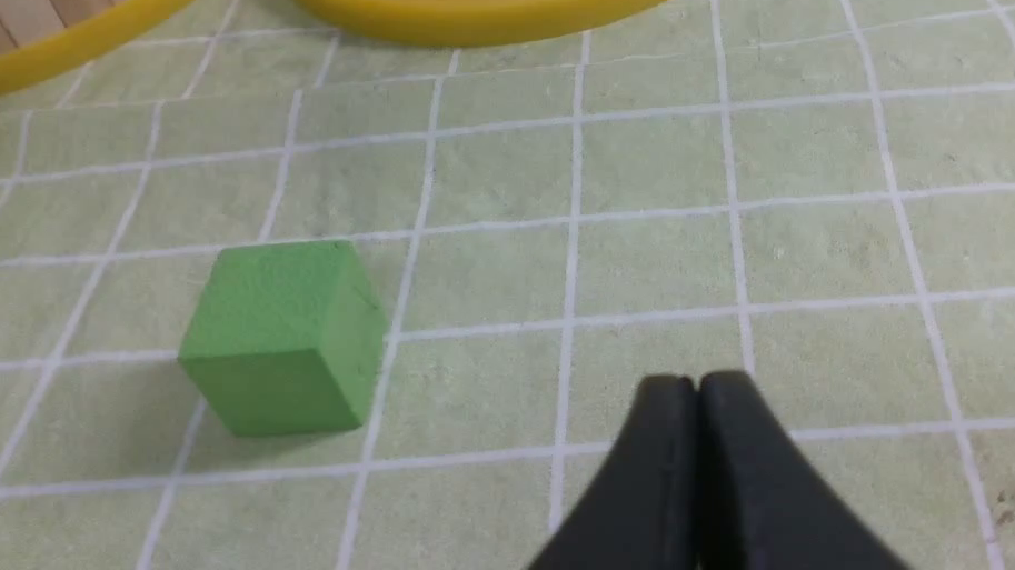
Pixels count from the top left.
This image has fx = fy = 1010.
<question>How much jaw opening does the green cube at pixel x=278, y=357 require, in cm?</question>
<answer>4.9cm wide.</answer>
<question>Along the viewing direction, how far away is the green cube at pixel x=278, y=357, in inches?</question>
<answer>It's roughly 9.1in from the lens.</answer>
